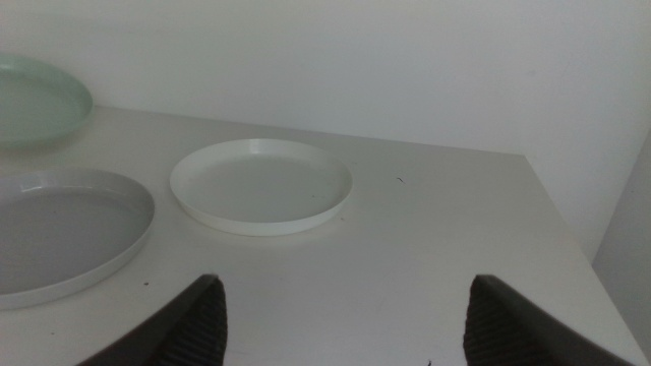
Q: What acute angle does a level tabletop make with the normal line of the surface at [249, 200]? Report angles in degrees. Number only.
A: 89
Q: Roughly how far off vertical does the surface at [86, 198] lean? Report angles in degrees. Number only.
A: 89
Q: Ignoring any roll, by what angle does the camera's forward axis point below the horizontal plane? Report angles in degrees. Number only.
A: 29
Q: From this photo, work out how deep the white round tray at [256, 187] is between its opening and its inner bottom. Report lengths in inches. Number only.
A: 0.6
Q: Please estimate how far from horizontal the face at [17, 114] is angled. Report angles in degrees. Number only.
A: 13
